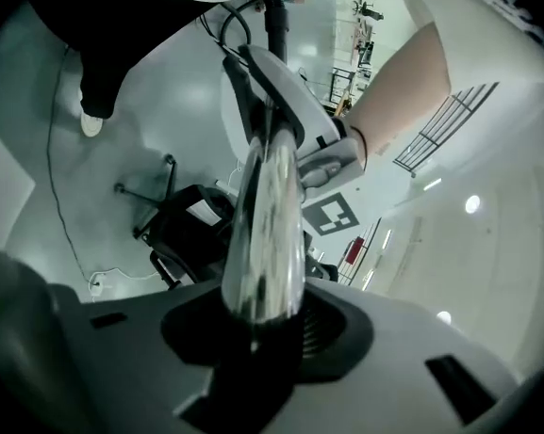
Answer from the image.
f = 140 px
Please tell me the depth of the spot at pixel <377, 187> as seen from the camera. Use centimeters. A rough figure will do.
402
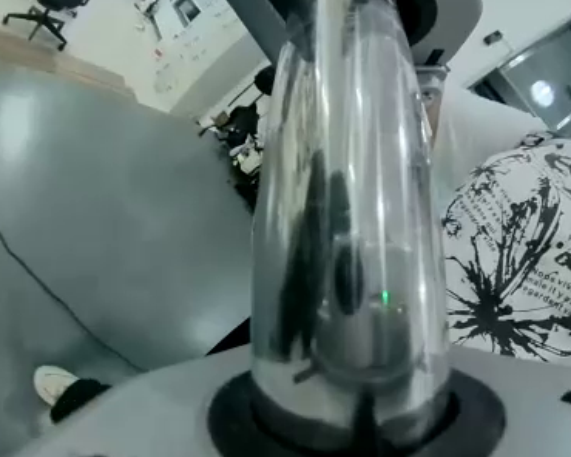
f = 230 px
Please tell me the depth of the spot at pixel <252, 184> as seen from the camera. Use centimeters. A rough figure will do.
208
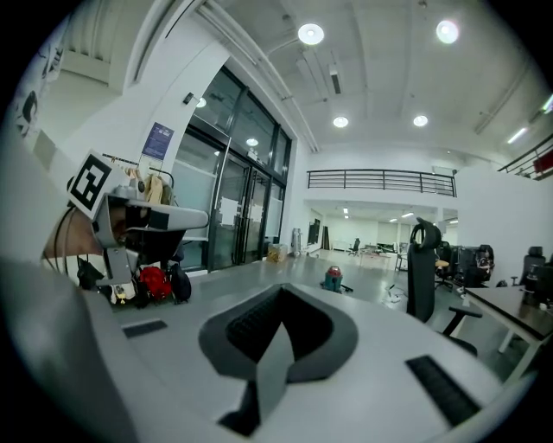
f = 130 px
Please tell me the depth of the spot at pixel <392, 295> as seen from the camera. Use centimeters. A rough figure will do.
186
